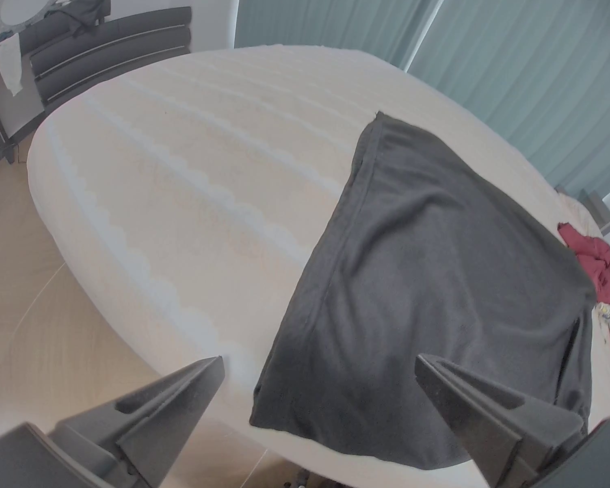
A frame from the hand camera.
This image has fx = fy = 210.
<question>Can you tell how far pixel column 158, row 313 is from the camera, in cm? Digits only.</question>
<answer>10.0</answer>
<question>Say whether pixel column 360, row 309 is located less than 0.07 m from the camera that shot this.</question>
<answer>No</answer>
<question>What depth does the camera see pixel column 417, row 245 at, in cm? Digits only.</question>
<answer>16.2</answer>
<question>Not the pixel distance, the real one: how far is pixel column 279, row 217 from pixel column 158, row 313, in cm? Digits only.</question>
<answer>10.0</answer>
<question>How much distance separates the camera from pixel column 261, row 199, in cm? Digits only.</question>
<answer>15.9</answer>
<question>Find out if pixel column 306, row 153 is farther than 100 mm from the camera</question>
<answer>Yes</answer>
